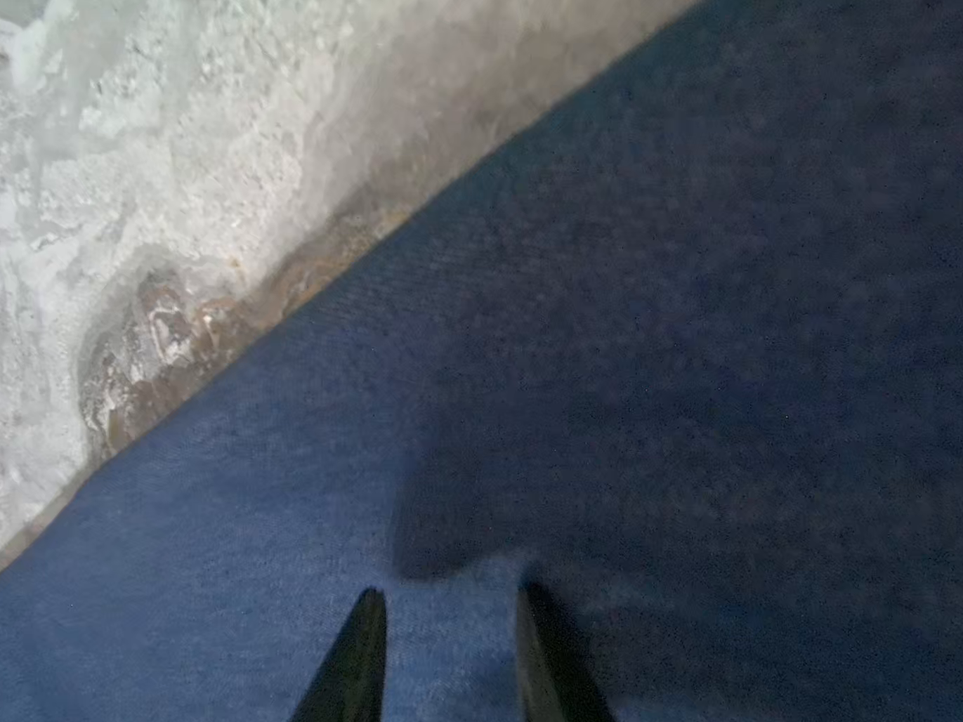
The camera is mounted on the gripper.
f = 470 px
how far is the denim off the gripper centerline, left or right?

right: 0.043 m

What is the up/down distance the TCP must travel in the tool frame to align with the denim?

up: 0.053 m

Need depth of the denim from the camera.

0.069 m

